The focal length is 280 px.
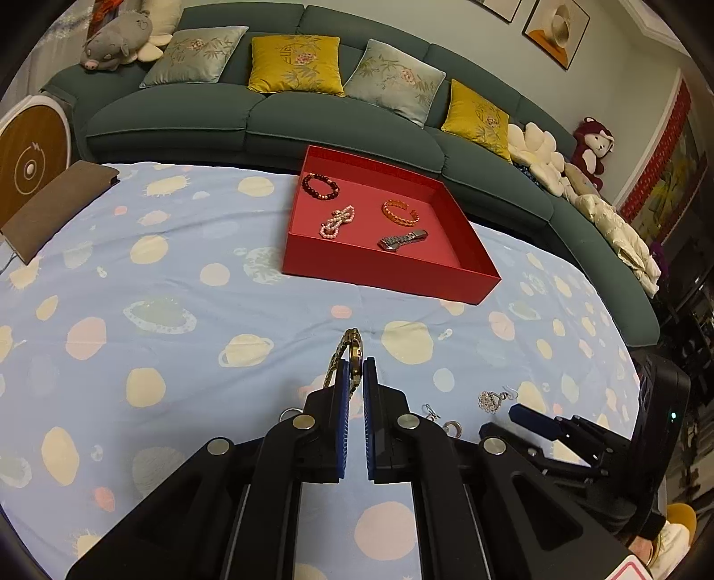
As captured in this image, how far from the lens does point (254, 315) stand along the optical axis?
224 millimetres

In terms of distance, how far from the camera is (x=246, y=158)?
0.814 metres

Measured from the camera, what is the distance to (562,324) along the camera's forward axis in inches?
14.93

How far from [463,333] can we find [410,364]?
0.086 meters

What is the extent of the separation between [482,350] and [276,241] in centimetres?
25.5

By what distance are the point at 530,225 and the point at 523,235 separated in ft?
0.295

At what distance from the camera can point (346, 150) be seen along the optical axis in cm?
80.5

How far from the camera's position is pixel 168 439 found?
136 mm

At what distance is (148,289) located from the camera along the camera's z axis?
199 millimetres

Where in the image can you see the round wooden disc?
(31, 154)

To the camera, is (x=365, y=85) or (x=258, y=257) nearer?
(x=258, y=257)

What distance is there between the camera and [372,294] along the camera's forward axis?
28.1 cm

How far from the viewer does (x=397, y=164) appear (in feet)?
2.846

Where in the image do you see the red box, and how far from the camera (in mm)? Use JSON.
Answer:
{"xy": [388, 272], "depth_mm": 272}

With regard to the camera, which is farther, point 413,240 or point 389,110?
point 389,110

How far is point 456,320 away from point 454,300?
0.092 ft

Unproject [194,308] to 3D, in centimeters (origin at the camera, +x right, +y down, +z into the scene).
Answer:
(-14.0, 0.7, 20.7)

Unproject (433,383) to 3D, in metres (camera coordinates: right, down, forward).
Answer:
(0.067, 0.075, 0.234)

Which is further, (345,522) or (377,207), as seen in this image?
(377,207)
